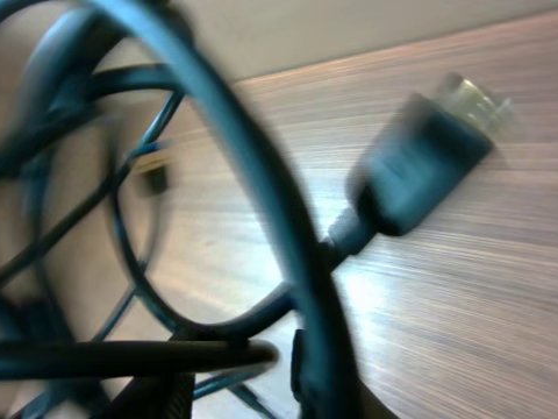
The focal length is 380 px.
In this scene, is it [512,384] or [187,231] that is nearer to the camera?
[512,384]

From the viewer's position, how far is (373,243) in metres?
0.411

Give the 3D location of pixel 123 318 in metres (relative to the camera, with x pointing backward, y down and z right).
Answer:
(-0.657, 0.196, -0.279)

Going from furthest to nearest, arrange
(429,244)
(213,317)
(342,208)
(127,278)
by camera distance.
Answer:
(127,278) > (213,317) > (342,208) > (429,244)

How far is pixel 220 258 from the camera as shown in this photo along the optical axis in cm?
55.3

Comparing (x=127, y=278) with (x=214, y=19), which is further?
(x=127, y=278)

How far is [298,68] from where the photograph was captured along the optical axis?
592 millimetres

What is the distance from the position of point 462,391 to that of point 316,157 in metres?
0.303

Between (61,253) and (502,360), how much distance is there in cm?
96.8

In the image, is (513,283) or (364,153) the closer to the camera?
(513,283)

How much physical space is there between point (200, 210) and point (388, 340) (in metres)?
0.368

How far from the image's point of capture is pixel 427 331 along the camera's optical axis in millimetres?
352

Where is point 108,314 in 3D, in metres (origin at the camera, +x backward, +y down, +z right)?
(-0.692, 0.200, -0.324)

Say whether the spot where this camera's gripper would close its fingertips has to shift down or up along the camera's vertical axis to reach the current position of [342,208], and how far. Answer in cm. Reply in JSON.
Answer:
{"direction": "up", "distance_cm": 3.5}

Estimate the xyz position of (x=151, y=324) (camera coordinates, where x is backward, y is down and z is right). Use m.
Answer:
(-0.601, 0.187, -0.208)

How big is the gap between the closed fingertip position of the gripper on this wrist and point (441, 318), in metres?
0.304

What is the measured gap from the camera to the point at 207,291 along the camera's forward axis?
54.7 centimetres

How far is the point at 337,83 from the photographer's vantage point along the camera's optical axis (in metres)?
0.528

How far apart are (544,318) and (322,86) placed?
0.379m

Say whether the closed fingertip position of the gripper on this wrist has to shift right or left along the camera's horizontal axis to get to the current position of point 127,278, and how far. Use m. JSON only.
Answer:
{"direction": "left", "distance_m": 0.279}

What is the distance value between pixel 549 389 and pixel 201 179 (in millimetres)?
524

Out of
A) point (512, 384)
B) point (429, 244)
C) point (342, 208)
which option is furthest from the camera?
point (342, 208)

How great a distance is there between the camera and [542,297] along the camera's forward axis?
311mm

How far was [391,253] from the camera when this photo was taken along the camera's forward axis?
1.305 feet

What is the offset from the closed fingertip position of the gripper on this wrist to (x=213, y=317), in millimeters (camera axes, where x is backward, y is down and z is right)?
(-427, 116, -85)

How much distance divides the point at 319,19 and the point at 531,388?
1.454ft

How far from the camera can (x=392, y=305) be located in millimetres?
379
